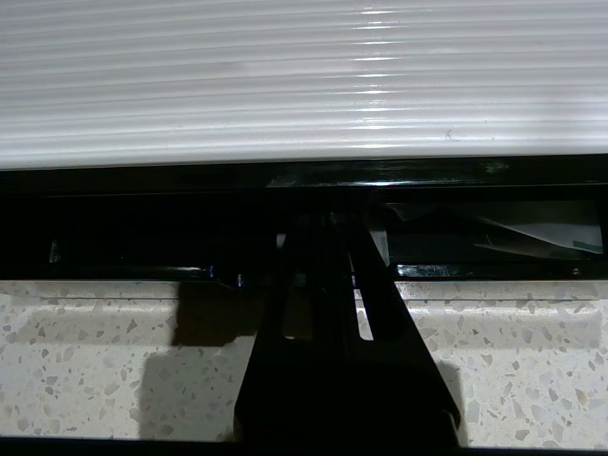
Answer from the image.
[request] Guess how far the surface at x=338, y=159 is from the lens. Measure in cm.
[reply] 11.3
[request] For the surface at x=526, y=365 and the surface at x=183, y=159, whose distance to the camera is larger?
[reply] surface at x=526, y=365
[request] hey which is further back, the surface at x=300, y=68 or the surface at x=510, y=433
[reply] surface at x=510, y=433
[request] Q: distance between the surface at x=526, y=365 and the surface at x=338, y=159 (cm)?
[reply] 10.4
